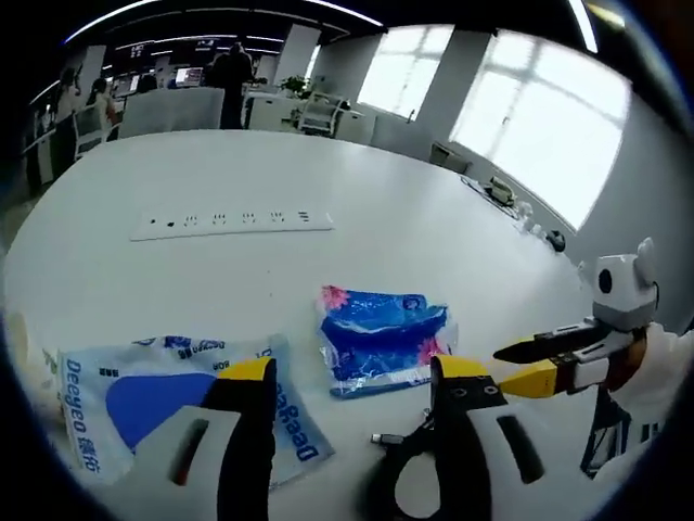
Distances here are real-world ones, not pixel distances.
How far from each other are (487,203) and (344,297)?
0.975 m

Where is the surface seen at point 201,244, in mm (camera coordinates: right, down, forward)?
(-178, -16, 225)

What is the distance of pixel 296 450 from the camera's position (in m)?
0.102

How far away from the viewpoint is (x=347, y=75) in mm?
3654

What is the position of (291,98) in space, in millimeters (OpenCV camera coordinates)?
(-816, -2084, 2380)

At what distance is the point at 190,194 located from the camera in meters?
0.286

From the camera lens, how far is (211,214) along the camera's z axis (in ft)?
0.883

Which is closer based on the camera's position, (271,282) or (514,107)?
(271,282)

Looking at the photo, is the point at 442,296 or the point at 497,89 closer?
the point at 442,296

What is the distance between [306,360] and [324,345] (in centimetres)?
2.1

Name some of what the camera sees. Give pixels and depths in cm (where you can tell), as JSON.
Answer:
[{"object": "blue printed packet", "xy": [380, 331], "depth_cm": 18.6}, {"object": "black coiled cable", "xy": [403, 472]}, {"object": "white table", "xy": [434, 217], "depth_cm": 50.1}, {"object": "white power strip", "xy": [231, 223], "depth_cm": 27.0}]

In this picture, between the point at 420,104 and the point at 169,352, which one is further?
the point at 420,104

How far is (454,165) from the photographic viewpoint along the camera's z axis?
1.938 m

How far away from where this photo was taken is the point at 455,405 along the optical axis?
0.066 m

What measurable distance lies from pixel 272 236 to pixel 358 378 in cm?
19.7

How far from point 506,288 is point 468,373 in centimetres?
38.7

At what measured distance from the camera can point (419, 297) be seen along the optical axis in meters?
0.262

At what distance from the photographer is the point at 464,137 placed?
6.945 feet
